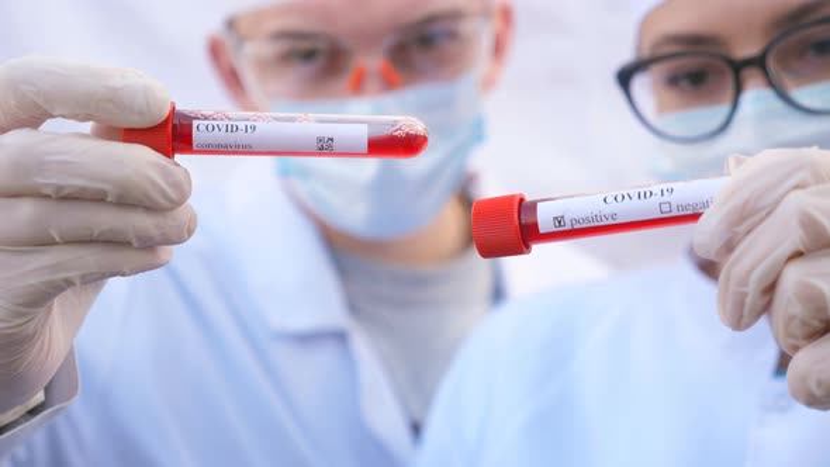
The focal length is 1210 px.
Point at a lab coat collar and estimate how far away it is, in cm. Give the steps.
Location: (286, 259)
Edge pixels: (241, 166), (320, 332)
Apparent span = sqrt((320 - 241)^2 + (332 - 166)^2) = 184 px
Real span: about 9.6 cm
Depth = focal length * real span / apparent span = 1210 * 9.6 / 184 = 63.1 cm
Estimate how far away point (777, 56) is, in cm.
46.6
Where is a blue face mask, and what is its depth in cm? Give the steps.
Location: (393, 179)
Edge pixels: (308, 207), (480, 114)
Apparent span = sqrt((480 - 308)^2 + (207 - 114)^2) = 196 px
Real span: about 9.7 cm
Depth = focal length * real span / apparent span = 1210 * 9.7 / 196 = 59.9 cm
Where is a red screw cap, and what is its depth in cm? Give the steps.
Location: (498, 227)
Edge pixels: (498, 197), (501, 256)
Apparent span = sqrt((501 - 498)^2 + (256 - 197)^2) = 59 px
Real span: about 1.9 cm
Depth = focal length * real span / apparent span = 1210 * 1.9 / 59 = 39.0 cm
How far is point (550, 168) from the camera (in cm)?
74.9
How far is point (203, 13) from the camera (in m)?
0.648
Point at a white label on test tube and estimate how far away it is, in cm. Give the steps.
Location: (628, 206)
Edge pixels: (538, 218), (728, 179)
Apparent span = sqrt((728 - 538)^2 + (218 - 179)^2) = 194 px
Real span: about 6.0 cm
Depth = focal length * real span / apparent span = 1210 * 6.0 / 194 = 37.4 cm
